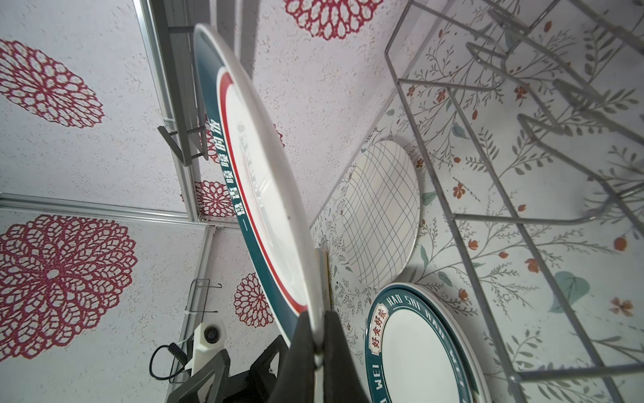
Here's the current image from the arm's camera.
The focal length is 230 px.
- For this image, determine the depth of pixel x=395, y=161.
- 39.8 cm.
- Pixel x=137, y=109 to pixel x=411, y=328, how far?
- 64.3 cm.
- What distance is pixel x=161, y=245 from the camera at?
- 76.3 cm.
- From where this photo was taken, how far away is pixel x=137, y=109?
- 47.7 cm.
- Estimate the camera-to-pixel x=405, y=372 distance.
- 32.0 cm.
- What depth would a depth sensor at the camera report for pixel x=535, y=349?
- 19.1 cm.
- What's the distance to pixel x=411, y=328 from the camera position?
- 31.9 cm.
